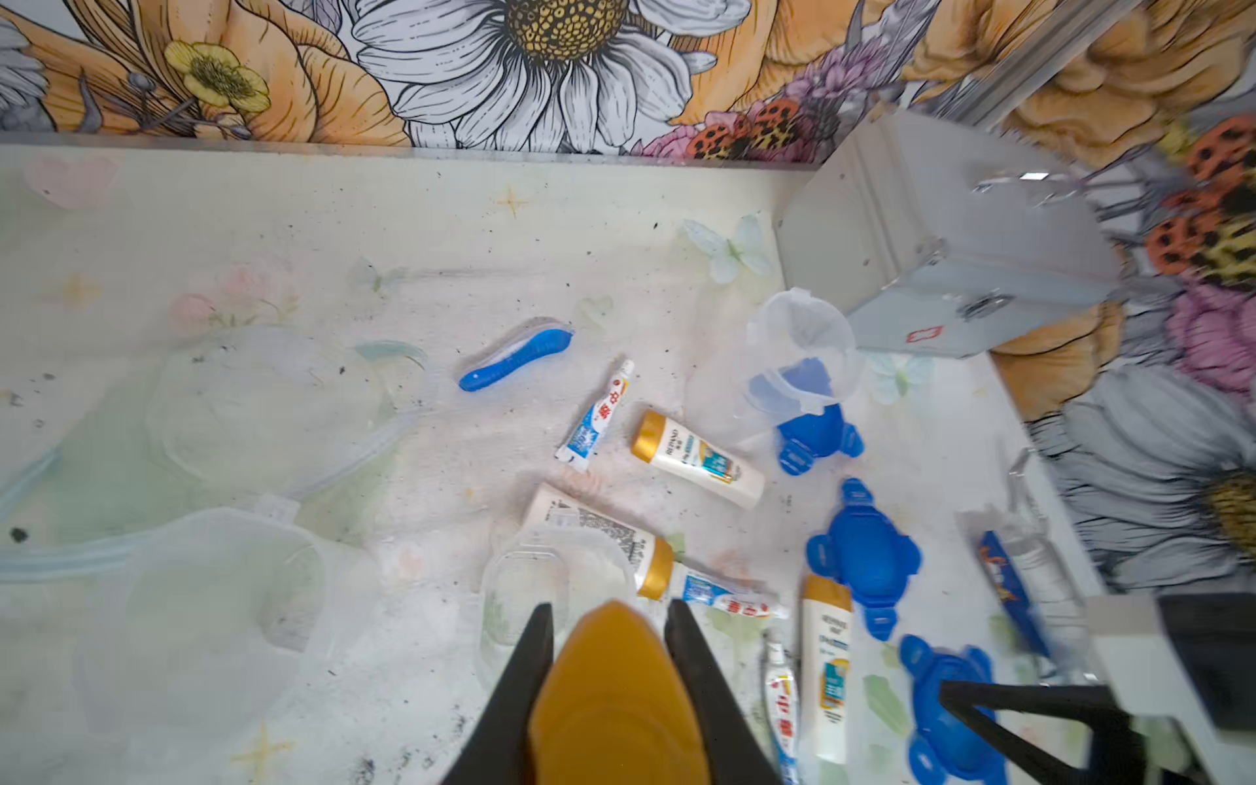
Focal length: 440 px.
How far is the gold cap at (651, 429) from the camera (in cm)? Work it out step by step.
Physical size ≈ 4.0 cm
Edges: (640, 459), (658, 413)
Size in the image = √((658 − 640)² + (459 − 413)²) = 49 px
Depth = focal length × physical size ÷ size in the image = 440 × 4.0 ÷ 49 = 35.9 cm
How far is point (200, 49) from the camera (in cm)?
33.6
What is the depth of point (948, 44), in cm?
49.7
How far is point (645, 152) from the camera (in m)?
0.533
